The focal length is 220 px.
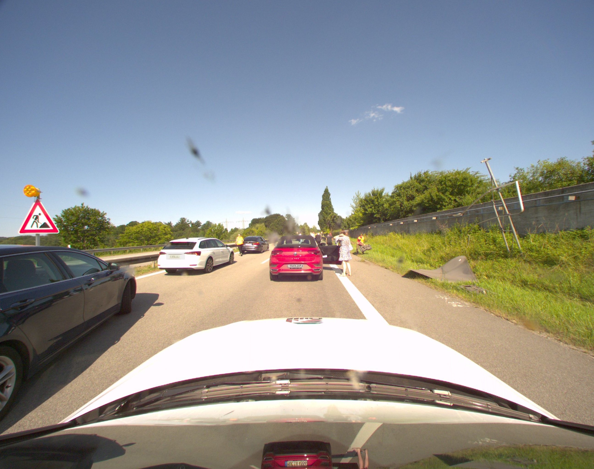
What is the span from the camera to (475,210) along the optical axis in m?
11.3

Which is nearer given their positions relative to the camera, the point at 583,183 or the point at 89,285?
the point at 89,285

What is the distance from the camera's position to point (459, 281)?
6.51 m

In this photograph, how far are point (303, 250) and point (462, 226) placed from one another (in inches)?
376

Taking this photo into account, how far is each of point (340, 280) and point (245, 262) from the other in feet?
23.7

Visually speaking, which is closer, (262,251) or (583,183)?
(583,183)

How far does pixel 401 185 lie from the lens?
2105 centimetres

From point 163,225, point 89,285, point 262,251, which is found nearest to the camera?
point 89,285

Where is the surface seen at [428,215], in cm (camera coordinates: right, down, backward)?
(898, -121, -1571)

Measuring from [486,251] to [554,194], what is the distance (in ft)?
8.98

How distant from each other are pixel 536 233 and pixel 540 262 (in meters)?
1.98

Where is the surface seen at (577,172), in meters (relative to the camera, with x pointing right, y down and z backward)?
(9.94, -2.15, -8.00)

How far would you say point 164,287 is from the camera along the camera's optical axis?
6680 millimetres

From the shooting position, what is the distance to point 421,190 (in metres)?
20.2

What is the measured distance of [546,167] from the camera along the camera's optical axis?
8571 mm

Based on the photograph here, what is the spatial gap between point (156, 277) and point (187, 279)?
53.3 inches

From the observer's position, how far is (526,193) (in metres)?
9.65

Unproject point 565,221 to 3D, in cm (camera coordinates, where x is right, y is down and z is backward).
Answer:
(878, -37, -737)

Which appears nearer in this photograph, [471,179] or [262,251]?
[471,179]

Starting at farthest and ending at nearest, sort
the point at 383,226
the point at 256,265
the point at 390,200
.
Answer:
the point at 383,226 → the point at 390,200 → the point at 256,265

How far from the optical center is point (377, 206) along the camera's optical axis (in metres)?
30.3

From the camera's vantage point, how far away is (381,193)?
96.4ft

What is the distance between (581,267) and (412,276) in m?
3.95
